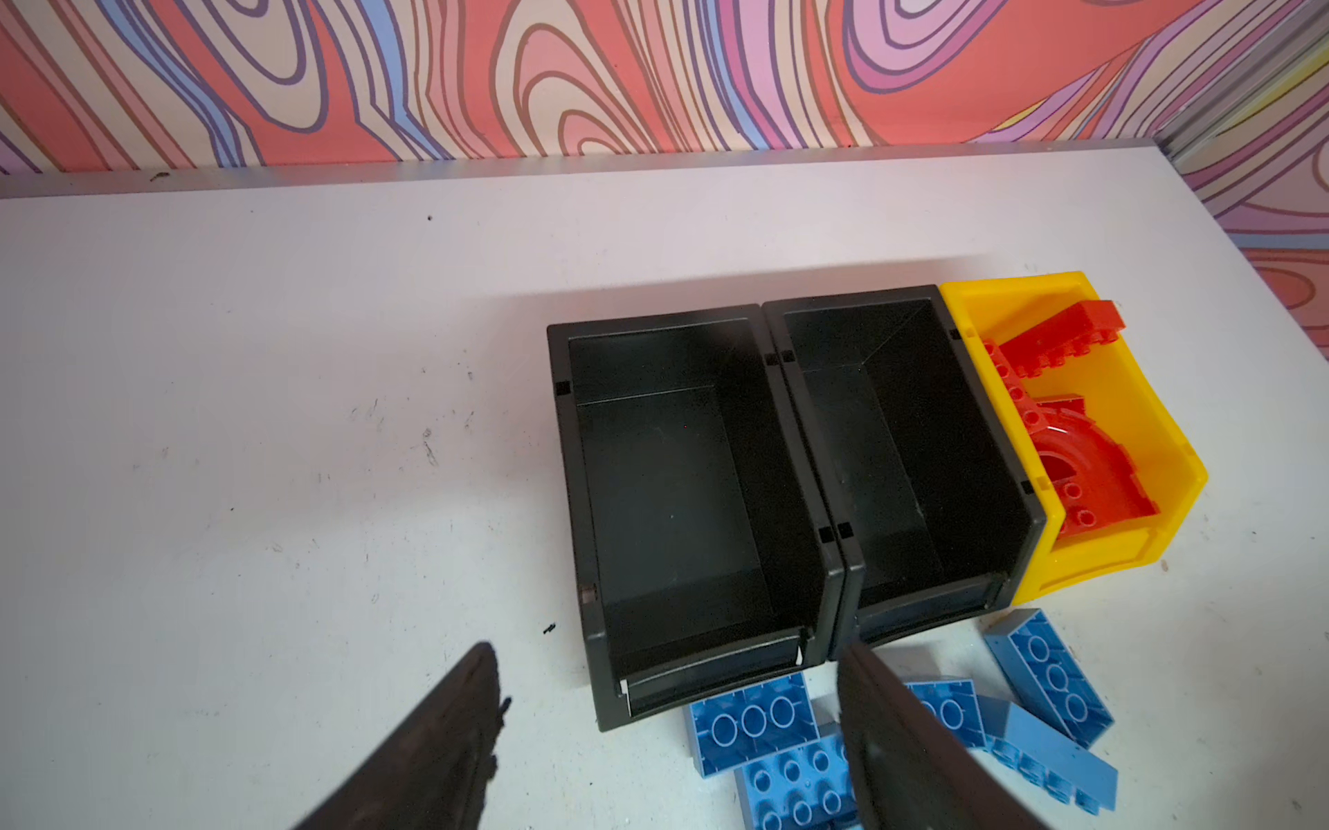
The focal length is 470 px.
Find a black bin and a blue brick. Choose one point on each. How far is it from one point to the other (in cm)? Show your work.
Black bin: at (703, 540), depth ≈ 28.7 cm
Blue brick: at (1045, 676), depth ≈ 27.1 cm
Gap across the image ≈ 21.0 cm
Depth gap = 28.7 − 27.1 = 1.6 cm
Straight-line distance = √(gap across the image² + depth gap²) = √(21.0² + 1.6²) = 21.1 cm
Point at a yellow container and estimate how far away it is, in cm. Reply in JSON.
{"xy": [999, 309], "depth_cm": 32.1}
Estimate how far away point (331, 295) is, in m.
0.313
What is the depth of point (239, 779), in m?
0.216
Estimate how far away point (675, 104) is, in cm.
40.2
